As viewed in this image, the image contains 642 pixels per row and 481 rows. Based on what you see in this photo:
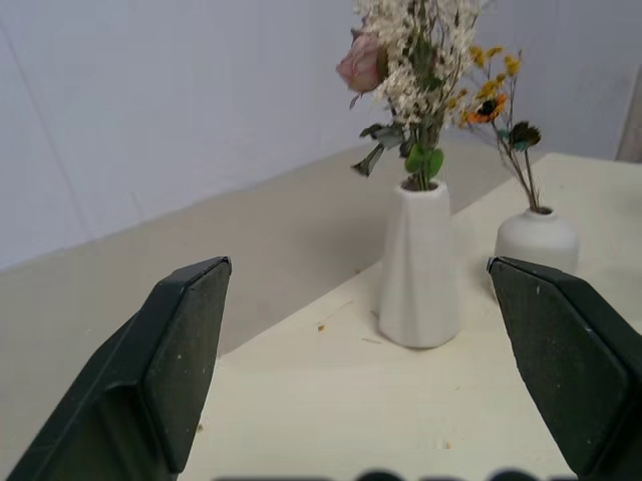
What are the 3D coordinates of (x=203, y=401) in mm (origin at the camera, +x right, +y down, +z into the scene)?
(-25, 34, 83)

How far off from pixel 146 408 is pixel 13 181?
0.627 m

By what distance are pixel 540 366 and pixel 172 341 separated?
74 mm

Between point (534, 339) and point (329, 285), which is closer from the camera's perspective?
point (534, 339)

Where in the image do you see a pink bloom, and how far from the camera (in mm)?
(359, 64), 301 mm

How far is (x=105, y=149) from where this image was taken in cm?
60.0

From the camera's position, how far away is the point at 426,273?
1.071ft

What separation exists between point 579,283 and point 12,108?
0.657m

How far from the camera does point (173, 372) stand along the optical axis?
2.69 inches

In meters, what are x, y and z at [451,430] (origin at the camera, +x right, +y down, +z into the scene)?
(0.095, 0.137, 0.284)

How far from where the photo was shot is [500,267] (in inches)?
3.89

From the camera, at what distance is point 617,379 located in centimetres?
6.1

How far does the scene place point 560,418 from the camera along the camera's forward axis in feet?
0.249

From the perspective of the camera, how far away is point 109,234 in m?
0.641

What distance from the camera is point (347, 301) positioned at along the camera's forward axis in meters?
0.433

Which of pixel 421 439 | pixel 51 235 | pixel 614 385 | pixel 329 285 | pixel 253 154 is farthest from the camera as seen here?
pixel 253 154

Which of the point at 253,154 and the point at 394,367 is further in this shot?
the point at 253,154

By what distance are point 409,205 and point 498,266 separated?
21.2 cm
